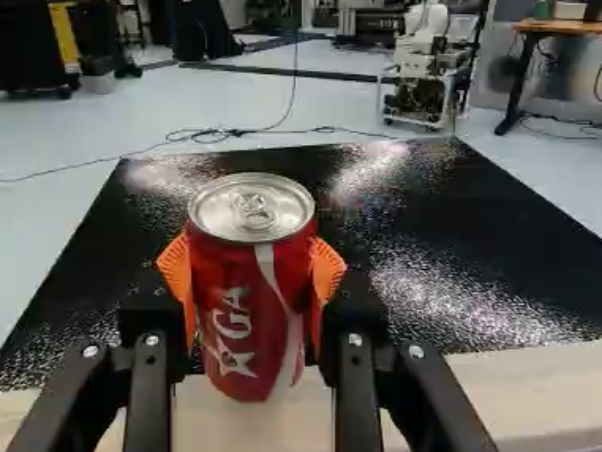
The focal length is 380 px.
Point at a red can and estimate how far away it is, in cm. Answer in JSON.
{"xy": [250, 231], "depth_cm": 15.4}
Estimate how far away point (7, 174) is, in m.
2.363
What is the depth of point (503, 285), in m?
0.282
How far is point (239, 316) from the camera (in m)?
0.163
